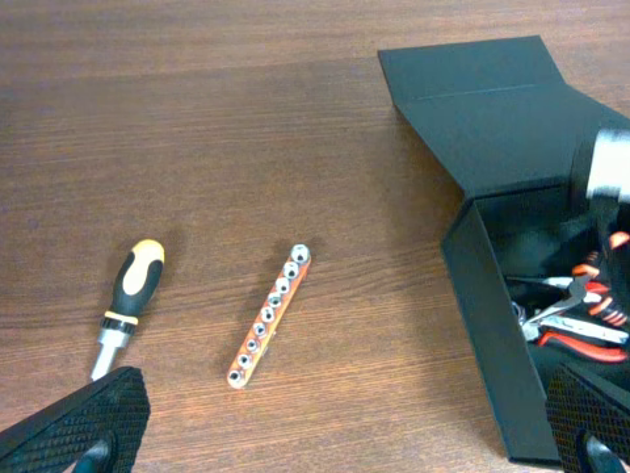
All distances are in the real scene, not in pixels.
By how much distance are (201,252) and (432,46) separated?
0.35 metres

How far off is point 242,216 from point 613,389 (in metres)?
0.34

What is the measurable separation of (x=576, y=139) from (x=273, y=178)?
0.903ft

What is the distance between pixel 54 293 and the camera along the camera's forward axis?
0.36 m

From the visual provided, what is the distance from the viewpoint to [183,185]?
0.41m

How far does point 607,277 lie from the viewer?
35.1 cm

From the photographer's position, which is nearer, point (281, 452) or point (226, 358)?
point (281, 452)

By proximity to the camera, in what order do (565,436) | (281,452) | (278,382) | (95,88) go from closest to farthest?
(565,436), (281,452), (278,382), (95,88)

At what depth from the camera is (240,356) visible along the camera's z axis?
322 mm

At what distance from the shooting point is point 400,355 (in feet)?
1.10

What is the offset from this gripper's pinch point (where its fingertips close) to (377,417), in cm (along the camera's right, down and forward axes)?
(4.0, 10.1, 22.0)

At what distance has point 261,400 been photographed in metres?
0.32

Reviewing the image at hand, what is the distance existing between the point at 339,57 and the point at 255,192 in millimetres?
195

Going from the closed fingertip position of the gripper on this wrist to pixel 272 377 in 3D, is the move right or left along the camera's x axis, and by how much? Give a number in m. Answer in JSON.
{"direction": "left", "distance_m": 0.039}

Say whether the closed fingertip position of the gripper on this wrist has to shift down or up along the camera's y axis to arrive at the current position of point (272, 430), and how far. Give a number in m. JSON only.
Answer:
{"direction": "down", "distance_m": 0.107}

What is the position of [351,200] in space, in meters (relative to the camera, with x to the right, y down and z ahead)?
(0.034, -0.034, 0.396)

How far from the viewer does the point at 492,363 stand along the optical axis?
12.07 inches

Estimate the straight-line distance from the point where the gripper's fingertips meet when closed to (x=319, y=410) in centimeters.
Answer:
24.3

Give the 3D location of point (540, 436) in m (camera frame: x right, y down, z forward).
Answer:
(0.142, 0.126, 0.255)

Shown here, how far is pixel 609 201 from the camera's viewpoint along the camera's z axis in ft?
0.77

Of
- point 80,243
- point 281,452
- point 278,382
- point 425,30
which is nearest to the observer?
point 281,452

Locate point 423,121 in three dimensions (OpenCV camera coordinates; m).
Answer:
(0.106, -0.112, 0.409)

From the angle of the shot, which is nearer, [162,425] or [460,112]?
[162,425]

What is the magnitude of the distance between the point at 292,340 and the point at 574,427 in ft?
0.90

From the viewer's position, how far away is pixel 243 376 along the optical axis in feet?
1.04

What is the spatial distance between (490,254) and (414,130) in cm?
18.8

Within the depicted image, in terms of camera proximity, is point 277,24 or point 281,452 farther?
point 277,24
